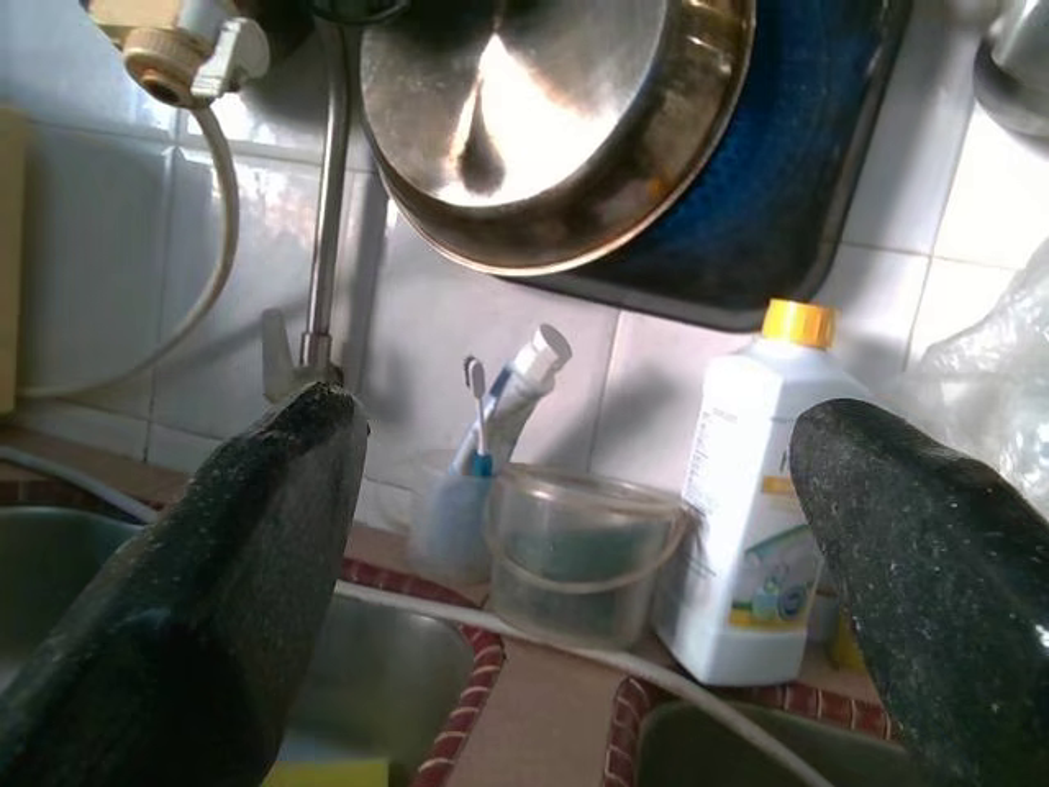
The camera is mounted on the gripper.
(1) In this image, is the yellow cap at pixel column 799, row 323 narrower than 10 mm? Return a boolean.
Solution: False
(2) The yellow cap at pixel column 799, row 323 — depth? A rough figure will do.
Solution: In this image, the depth of the yellow cap at pixel column 799, row 323 is roughly 374 mm.
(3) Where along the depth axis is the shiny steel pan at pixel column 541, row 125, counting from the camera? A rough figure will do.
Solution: As far as I can tell, the shiny steel pan at pixel column 541, row 125 is 381 mm from the camera.
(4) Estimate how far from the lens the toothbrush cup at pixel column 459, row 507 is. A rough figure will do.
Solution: Along the camera's viewing axis, the toothbrush cup at pixel column 459, row 507 is 435 mm out.
